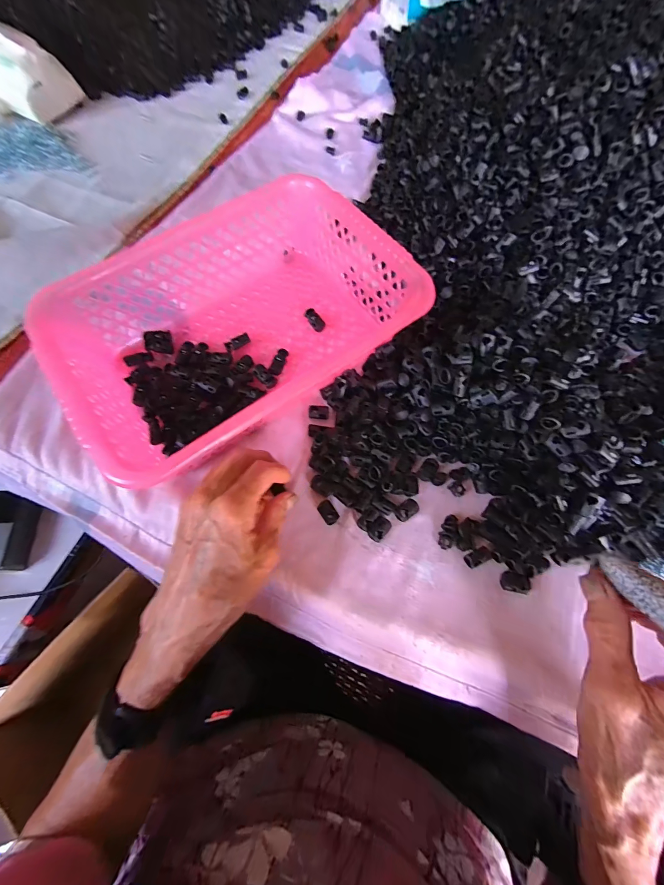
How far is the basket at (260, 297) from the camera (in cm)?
33.2
